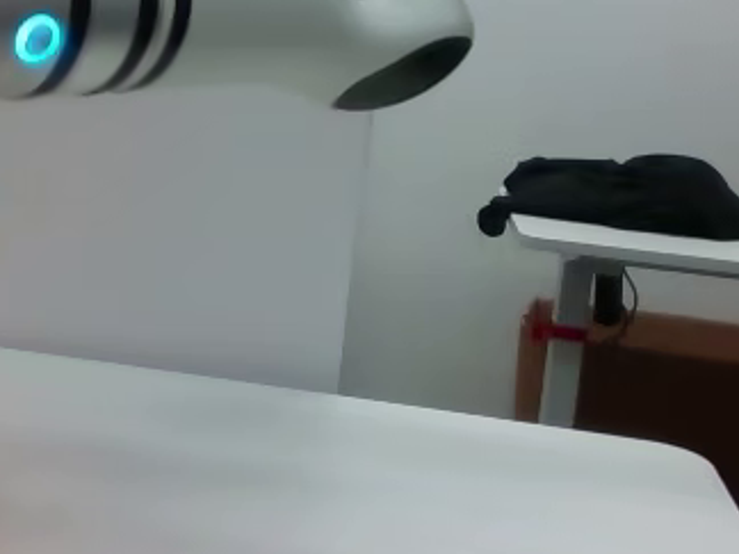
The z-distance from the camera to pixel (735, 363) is 2.4 m.
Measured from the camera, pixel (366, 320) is 2.8 m away.
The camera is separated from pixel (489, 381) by 2.8 m.
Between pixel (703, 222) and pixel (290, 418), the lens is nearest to pixel (290, 418).
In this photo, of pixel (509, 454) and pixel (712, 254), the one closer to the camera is pixel (509, 454).
